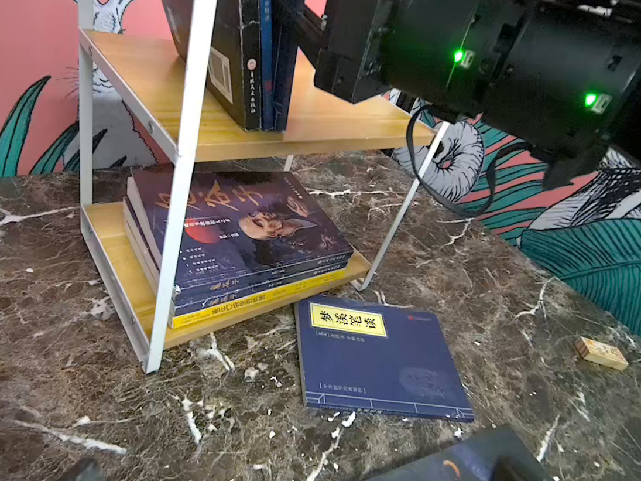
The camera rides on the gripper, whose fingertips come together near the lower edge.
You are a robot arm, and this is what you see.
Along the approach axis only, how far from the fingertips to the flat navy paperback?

Approximately 266 millimeters.

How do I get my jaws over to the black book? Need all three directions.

Looks like 29 millimeters left, 96 millimeters up and 202 millimeters forward.

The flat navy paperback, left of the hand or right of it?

Right, that's it.

